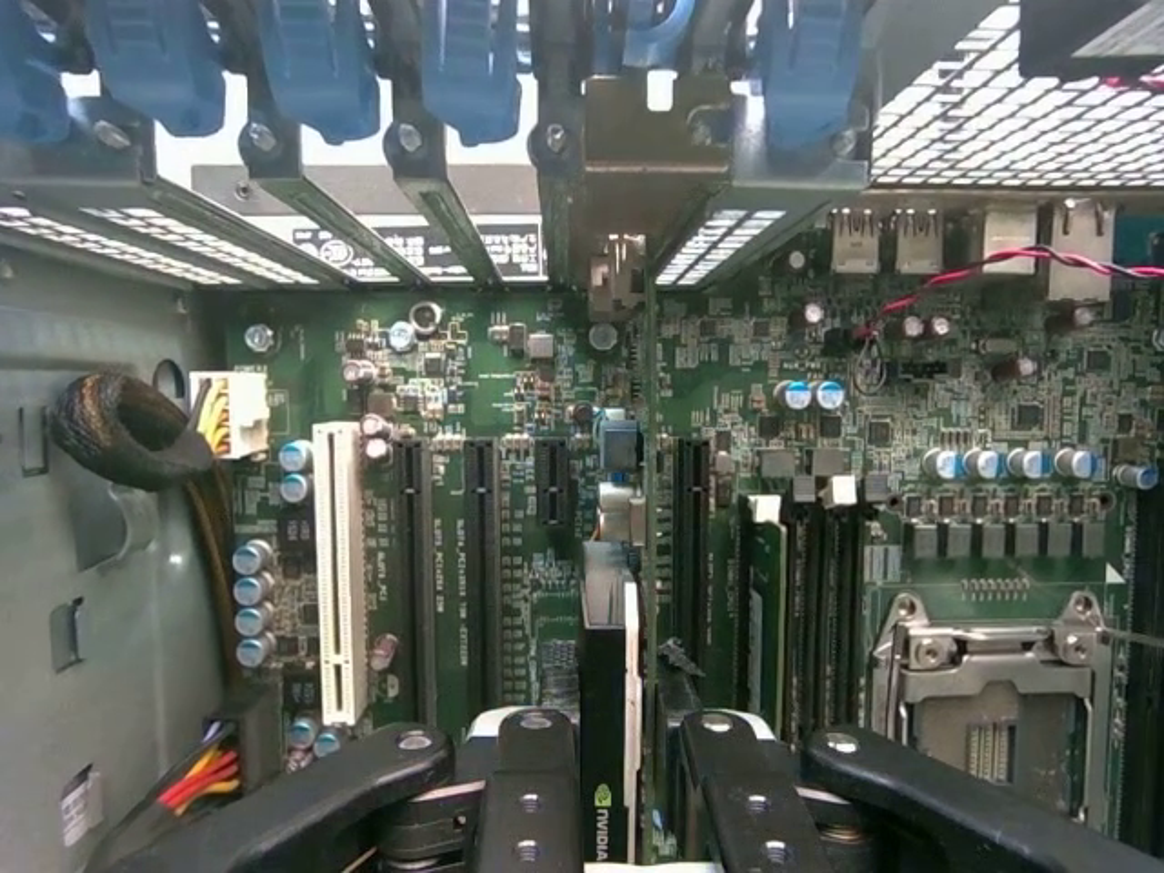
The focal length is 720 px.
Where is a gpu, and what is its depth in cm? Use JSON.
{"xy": [613, 710], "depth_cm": 12.4}
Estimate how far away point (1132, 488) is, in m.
0.217
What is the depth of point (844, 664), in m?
0.214
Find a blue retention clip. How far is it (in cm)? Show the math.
Pixel: (310, 64)
Edge pixels: (268, 78), (372, 59)
Size in pixels = √((372 - 268)² + (78 - 59)²) = 106 px
True size ≈ 1.3 cm
Depth = focal length · true size / size in pixels = 720 · 1.3 / 106 = 8.8 cm
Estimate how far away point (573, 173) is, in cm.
10.1
